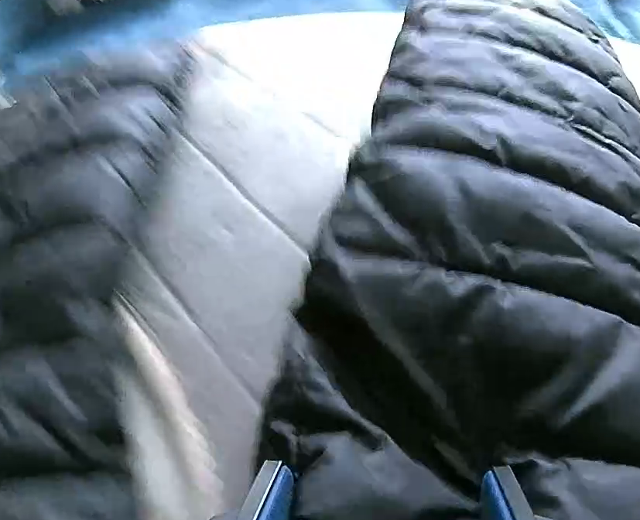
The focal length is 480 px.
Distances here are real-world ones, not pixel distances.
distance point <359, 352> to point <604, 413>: 2.6 inches
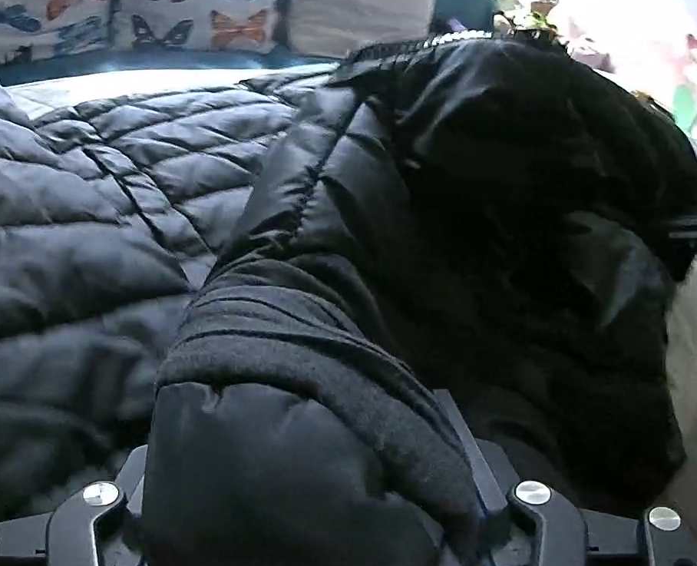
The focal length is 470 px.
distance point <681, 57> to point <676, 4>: 11.0 inches
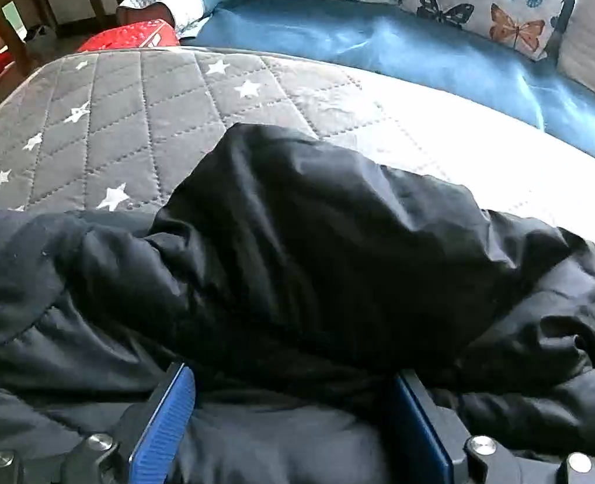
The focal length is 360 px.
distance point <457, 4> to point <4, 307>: 50.9 inches
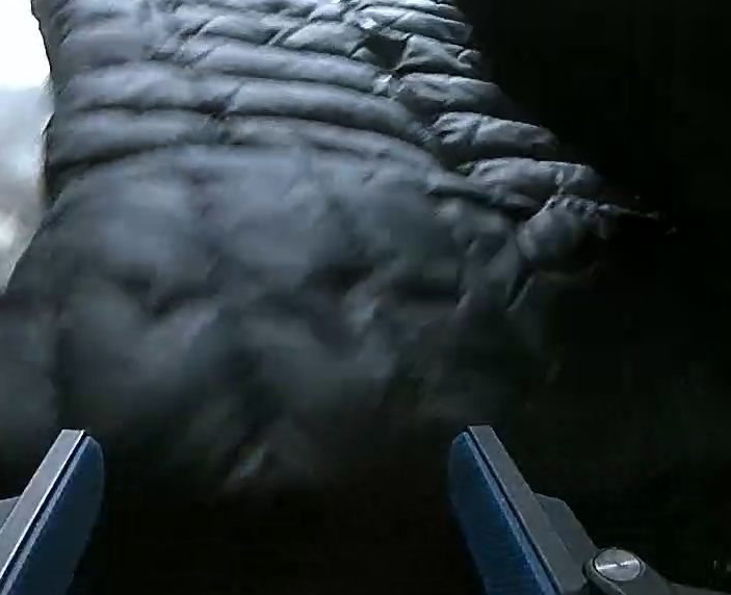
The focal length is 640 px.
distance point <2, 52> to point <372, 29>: 11.1 inches
